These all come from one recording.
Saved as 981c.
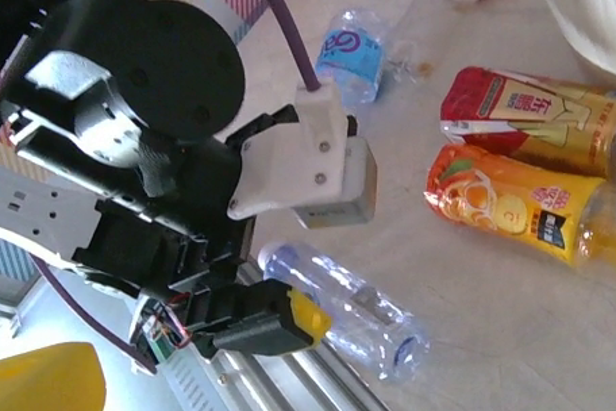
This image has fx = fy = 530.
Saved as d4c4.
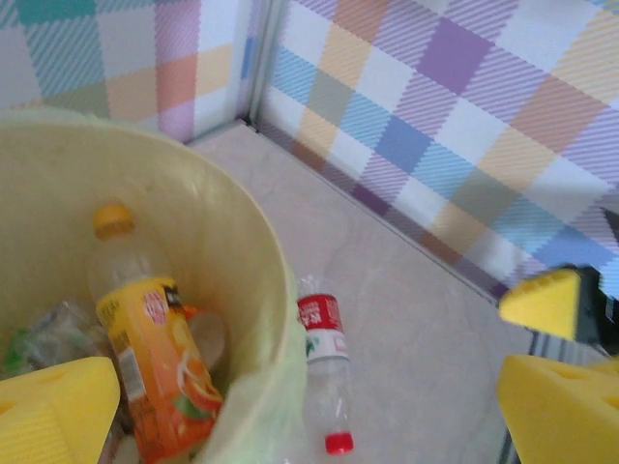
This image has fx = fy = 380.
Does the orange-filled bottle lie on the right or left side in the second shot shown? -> left
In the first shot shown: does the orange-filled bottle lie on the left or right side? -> right
